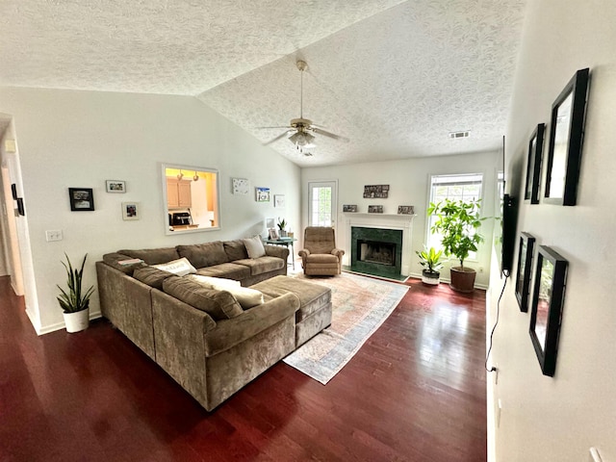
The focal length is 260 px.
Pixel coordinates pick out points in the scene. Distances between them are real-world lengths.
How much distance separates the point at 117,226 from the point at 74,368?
1.80 meters

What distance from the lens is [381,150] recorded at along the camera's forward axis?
4.91 metres

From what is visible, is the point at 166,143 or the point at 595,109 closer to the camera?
the point at 595,109

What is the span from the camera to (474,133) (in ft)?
12.3

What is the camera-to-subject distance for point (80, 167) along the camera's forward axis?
10.3 ft

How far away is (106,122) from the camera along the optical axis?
331cm

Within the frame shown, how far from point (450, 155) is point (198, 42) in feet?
14.1

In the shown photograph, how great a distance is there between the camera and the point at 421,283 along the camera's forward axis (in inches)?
190

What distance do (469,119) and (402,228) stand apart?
232 centimetres

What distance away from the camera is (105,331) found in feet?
10.0

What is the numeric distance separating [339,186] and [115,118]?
428cm

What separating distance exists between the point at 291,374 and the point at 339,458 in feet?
2.66

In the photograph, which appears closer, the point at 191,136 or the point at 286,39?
the point at 286,39

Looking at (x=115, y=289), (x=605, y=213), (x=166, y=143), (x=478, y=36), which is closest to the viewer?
(x=605, y=213)

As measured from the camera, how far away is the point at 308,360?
2498 millimetres

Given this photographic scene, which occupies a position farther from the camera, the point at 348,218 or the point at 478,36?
the point at 348,218

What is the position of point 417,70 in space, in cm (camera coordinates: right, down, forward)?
(114, -167, 269)

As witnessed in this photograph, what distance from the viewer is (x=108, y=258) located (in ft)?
10.6

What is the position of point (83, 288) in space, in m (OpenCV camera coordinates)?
(-2.86, 0.73, 3.28)

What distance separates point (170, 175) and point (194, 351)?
4.76 metres

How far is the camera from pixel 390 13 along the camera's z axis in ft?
6.96

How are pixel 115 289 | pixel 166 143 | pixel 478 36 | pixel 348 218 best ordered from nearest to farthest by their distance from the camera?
pixel 478 36 < pixel 115 289 < pixel 166 143 < pixel 348 218

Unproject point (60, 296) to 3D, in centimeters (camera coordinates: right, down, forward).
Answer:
(-300, 80, 312)
